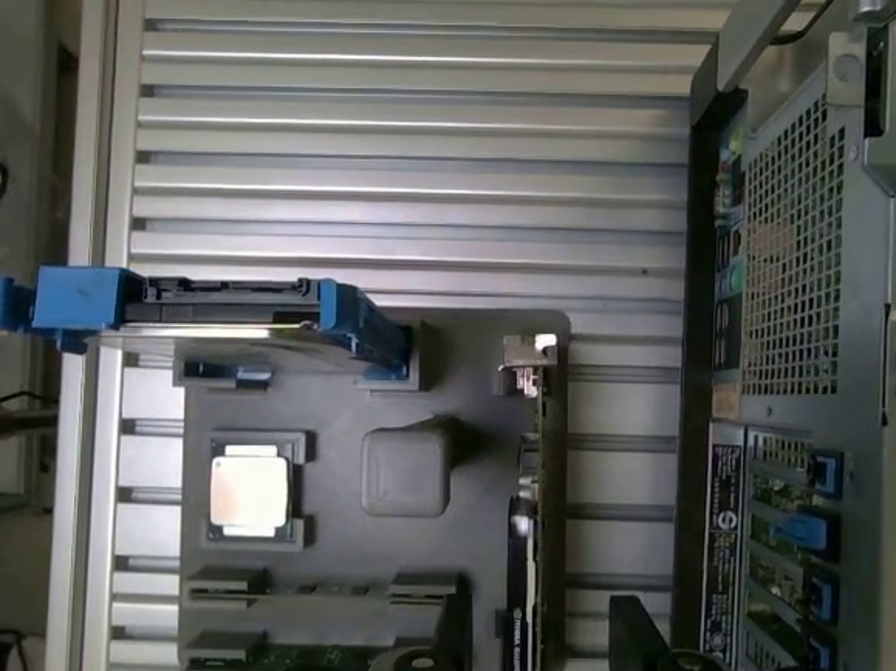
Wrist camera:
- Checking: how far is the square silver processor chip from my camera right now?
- 32.5 centimeters.
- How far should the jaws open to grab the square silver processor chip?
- 4.2 centimeters.
